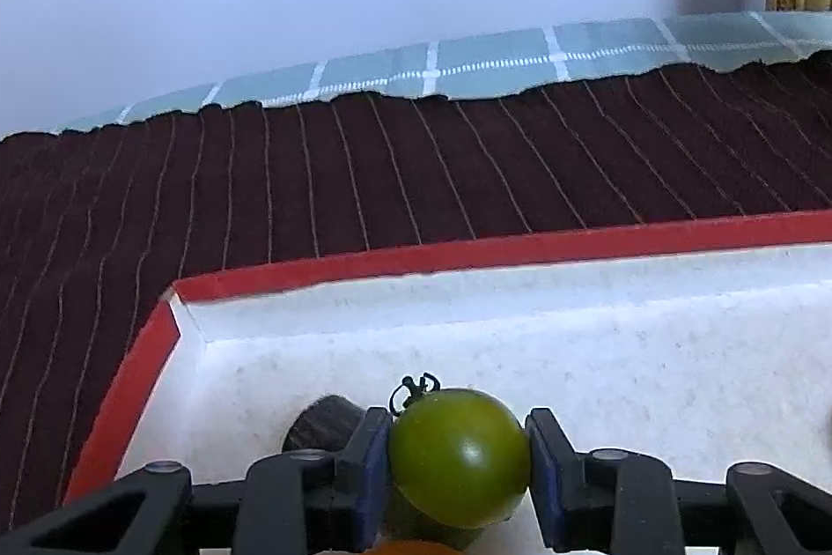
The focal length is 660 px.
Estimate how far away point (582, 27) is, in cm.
48.8
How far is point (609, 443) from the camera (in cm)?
20.5
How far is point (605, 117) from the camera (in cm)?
36.5
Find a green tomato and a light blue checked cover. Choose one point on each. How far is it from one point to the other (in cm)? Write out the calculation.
Green tomato: pixel (458, 452), depth ≈ 12.9 cm
Light blue checked cover: pixel (497, 62), depth ≈ 44.9 cm
Gap in the image plane ≈ 18.2 cm
Depth gap = 44.9 - 12.9 = 32.0 cm
Distance = sqrt(gap in the image plane^2 + depth gap^2) = sqrt(18.2^2 + 32.0^2) = 36.8 cm
